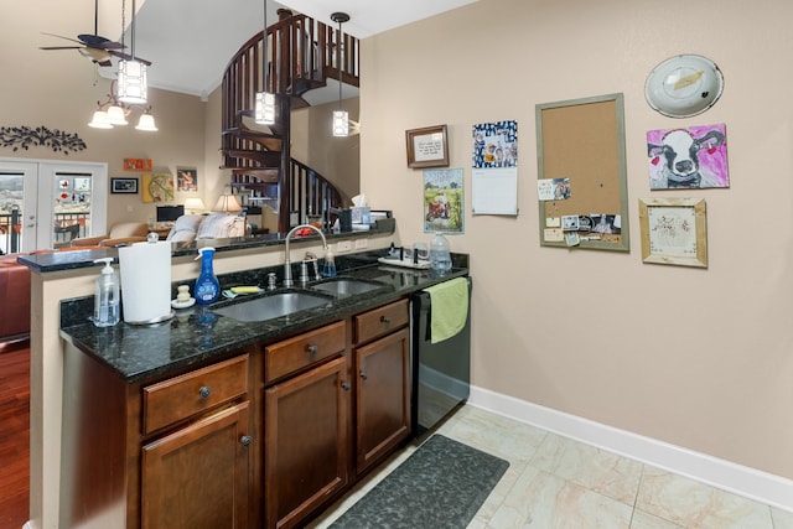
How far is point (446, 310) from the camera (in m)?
2.35
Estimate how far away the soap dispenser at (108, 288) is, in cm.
147.7
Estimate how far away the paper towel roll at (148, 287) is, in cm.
149.8
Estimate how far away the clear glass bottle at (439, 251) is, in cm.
265.6
